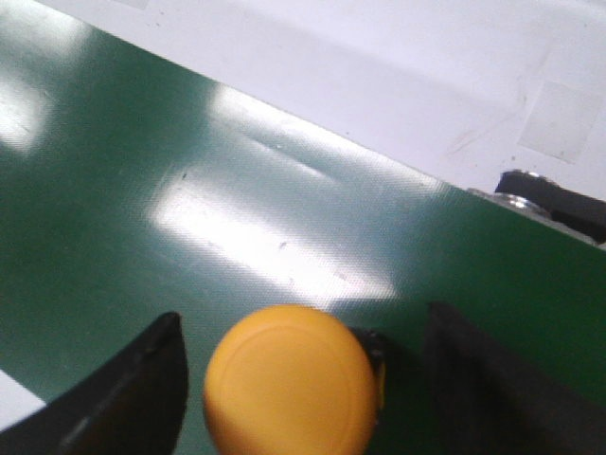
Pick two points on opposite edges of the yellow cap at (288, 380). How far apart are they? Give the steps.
Actual span ≈ 3.5 cm
Opposite edges: (205, 380), (375, 380)
Apparent span = 375 - 205 = 170 px
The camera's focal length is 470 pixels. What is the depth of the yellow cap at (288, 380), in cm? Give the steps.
Distance = focal length * actual span / apparent span = 470 * 3.5 / 170 = 9.7 cm
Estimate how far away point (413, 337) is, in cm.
16.9
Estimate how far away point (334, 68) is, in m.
0.277
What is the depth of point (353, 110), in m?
0.269
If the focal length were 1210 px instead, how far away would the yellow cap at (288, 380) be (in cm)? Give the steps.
Distance = focal length * actual span / apparent span = 1210 * 3.5 / 170 = 24.9 cm
